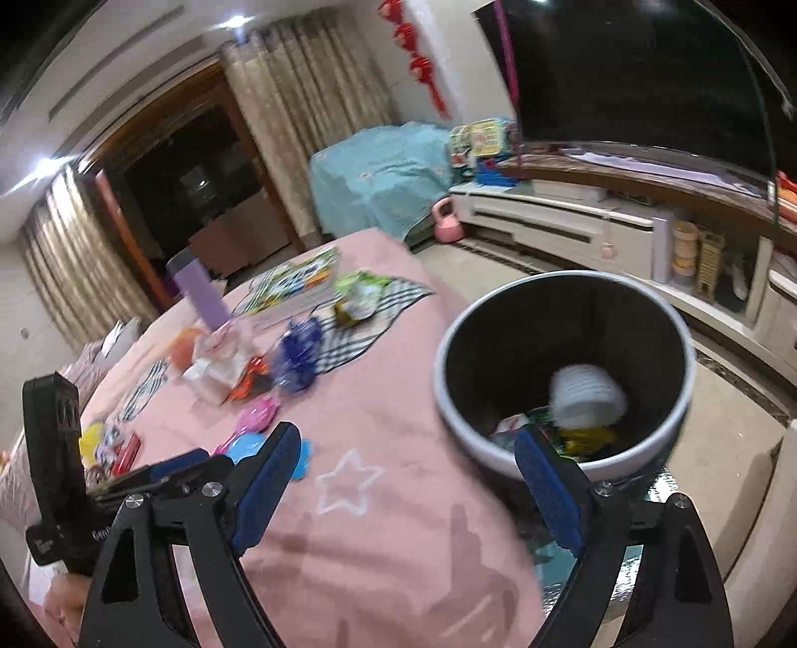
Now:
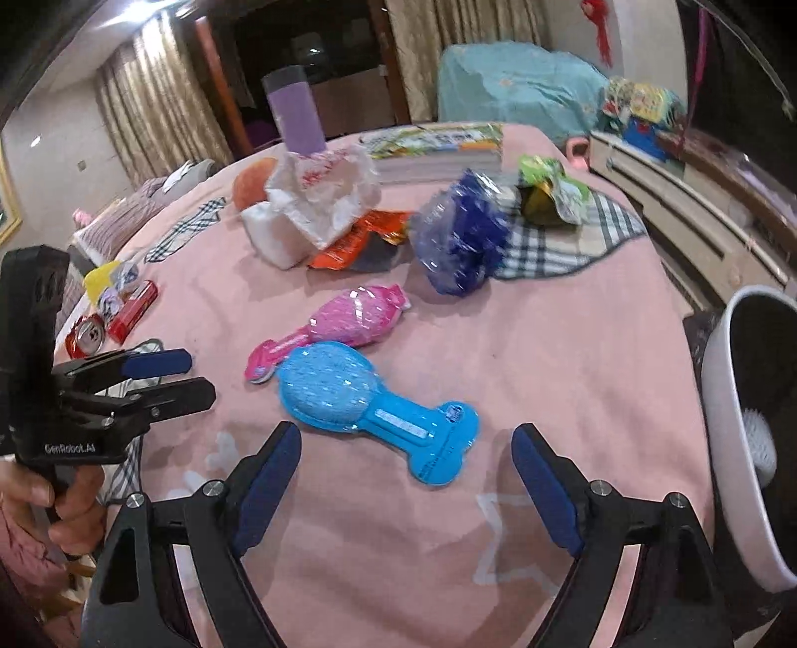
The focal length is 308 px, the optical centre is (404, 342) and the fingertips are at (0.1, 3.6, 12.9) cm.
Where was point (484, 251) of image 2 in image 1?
[302, 364]
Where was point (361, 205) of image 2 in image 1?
[246, 355]
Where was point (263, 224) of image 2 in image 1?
[198, 381]
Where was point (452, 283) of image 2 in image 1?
[295, 386]
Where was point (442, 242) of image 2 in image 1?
[283, 366]
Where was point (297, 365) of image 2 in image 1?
[235, 450]
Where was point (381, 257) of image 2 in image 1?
[266, 382]
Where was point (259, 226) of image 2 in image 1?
[196, 382]
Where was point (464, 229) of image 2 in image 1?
[288, 357]
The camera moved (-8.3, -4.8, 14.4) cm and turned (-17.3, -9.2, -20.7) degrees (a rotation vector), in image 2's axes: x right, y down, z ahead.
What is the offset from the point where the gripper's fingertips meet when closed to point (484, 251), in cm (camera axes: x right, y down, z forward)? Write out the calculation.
In image 1: (302, 364)
Lens distortion: too large to triangulate
Depth by eye: about 15.5 cm
Right of the camera: about 4.3 cm
Down from the camera: about -4.8 cm
From the fingertips = (right, down, depth) - fingertips = (4.3, -4.8, 15.5) - (0.1, 3.6, 12.9) = (4.2, -8.4, 2.6) cm
If I closed now, would that point be between the fingertips? no
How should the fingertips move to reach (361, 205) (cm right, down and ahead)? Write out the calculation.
In image 1: (246, 355)
Lens distortion: too large to triangulate
Depth by eye: about 20.9 cm
Right of the camera: about -3.2 cm
Down from the camera: about -10.1 cm
From the fingertips = (right, down, depth) - fingertips = (-3.2, -10.1, 20.9) - (0.1, 3.6, 12.9) = (-3.3, -13.7, 8.0) cm
If I closed now, would that point be between the fingertips? no
